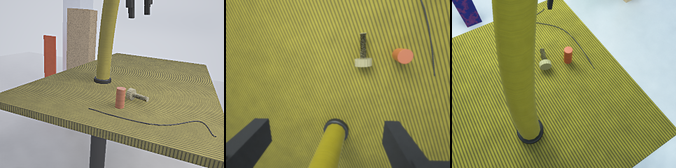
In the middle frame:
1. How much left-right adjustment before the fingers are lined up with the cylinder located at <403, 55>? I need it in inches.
6.1in to the right, more or less.
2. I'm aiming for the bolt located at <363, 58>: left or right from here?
Right, as far as I can tell.
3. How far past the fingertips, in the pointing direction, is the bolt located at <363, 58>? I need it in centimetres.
Roughly 28.4cm ahead of the tips.
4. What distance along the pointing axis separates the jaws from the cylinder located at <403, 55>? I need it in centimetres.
The cylinder located at <403, 55> is 22.7cm ahead.
